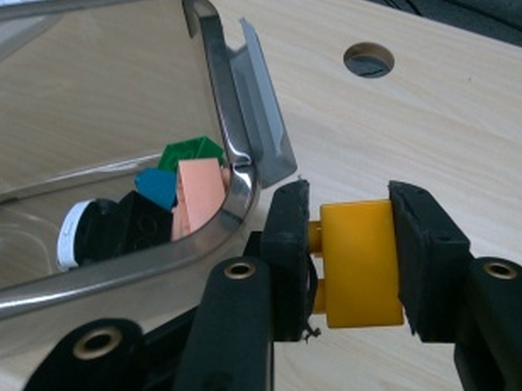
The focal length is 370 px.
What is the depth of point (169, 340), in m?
0.064
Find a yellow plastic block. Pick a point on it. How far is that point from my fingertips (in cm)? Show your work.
Where the fingertips would meet: at (346, 208), depth ~ 11.2 cm
Yellow plastic block: at (356, 223), depth ~ 9.4 cm
Forward = object depth - fingertip depth = 9.4 - 11.2 = -1.8 cm
Right of the fingertips ~ 0.1 cm
Down from the fingertips ~ 0.3 cm
Total distance = sqrt(forward**2 + right**2 + down**2) = sqrt((-1.8)**2 + 0.1**2 + 0.3**2) = 1.8 cm
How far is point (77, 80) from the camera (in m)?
0.232
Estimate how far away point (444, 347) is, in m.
0.237
